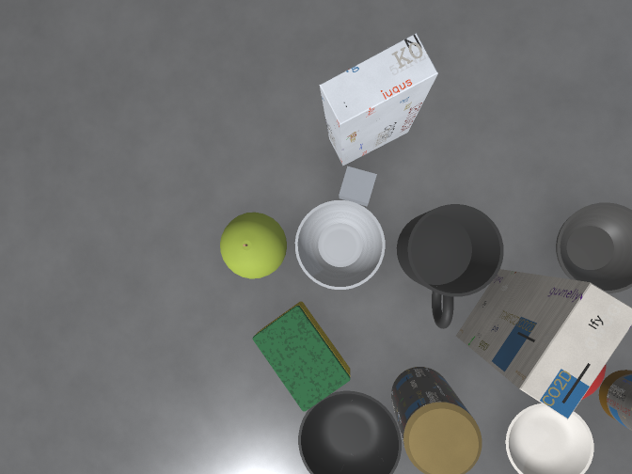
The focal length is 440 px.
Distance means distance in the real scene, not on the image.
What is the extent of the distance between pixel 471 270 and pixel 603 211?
5.88 inches

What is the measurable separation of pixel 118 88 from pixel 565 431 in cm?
65.2

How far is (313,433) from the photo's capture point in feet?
1.637

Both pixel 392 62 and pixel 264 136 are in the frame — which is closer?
pixel 392 62

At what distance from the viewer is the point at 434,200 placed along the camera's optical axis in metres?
0.505

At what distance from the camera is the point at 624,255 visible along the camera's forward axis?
479mm

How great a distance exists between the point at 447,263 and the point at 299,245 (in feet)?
0.550

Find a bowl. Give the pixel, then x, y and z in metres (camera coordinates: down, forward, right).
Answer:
[339, 244], at (0.009, 0.508, 0.027)

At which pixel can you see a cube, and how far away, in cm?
(357, 185), 47.9 cm

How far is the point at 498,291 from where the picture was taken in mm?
460

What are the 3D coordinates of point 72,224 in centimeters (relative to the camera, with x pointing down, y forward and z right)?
(-1.6, 53.7, -30.5)

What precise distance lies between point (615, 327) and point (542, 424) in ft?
0.756

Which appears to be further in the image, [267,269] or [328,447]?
[328,447]

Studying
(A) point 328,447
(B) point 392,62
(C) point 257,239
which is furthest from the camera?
(A) point 328,447

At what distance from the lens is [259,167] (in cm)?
52.1

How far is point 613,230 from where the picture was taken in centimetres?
48.4

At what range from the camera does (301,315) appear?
474 millimetres

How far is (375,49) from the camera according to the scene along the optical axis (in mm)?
514

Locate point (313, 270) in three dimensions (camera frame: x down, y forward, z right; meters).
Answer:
(0.037, 0.490, -0.003)
